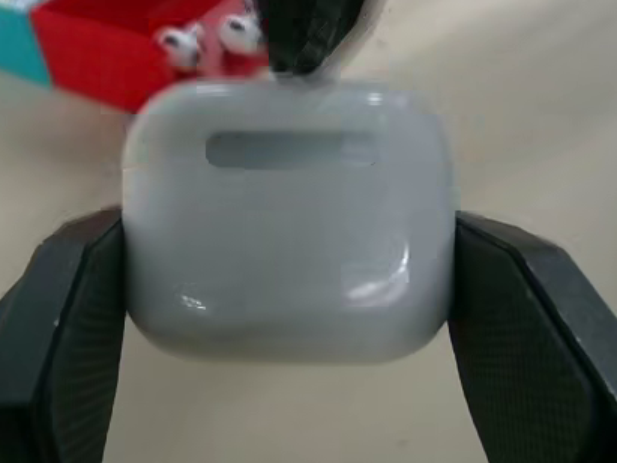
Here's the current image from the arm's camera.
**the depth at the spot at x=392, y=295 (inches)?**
Depth: 3.5 in.

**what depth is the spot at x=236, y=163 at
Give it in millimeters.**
Somewhere near 89 mm.

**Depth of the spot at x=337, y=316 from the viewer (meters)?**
Approximately 0.088 m.

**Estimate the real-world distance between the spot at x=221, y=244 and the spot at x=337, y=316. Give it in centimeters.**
About 2.0 cm apart.

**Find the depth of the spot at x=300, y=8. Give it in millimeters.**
The camera is 96 mm from the spot at x=300, y=8.

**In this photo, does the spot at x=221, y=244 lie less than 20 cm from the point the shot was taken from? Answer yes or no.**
yes

